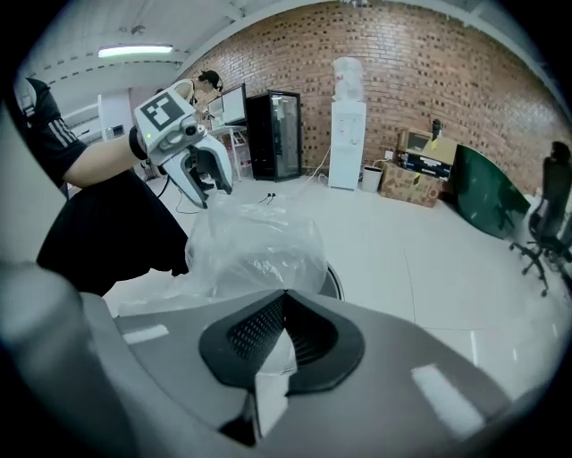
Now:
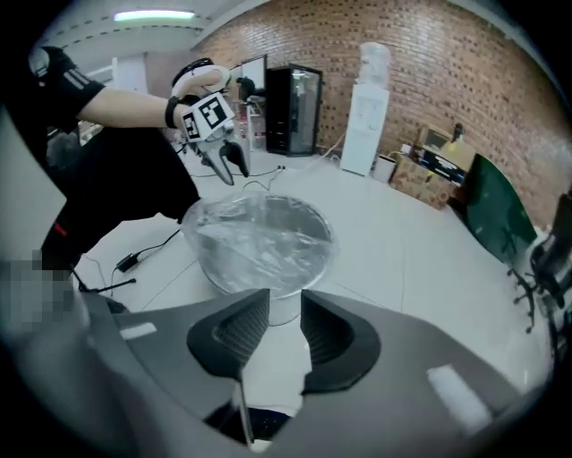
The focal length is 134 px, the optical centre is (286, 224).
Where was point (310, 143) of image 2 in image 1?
[296, 165]
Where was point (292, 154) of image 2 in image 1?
[280, 178]
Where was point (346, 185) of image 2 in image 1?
[338, 203]
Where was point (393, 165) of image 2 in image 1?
[380, 173]
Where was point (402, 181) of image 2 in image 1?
[391, 188]
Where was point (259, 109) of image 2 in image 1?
[242, 138]
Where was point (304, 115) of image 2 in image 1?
[286, 139]
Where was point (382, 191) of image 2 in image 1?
[372, 201]
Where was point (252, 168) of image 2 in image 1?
[242, 199]
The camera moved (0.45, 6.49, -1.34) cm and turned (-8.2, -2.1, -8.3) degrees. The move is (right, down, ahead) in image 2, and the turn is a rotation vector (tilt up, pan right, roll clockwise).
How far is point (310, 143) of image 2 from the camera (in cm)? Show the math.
Match in image 1: (296, 165)
Lens distortion: too large to triangulate
Depth by eye ≈ 157.9 cm
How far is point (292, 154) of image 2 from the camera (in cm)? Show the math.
Match in image 1: (280, 178)
Lens distortion: small
Without the rotation = (280, 178) rotated by (8.2, 2.1, 8.3) degrees = (293, 155)
Parallax in x = 293 − 292 = 1 px, too small to triangulate
Depth by eye ≈ 156.0 cm
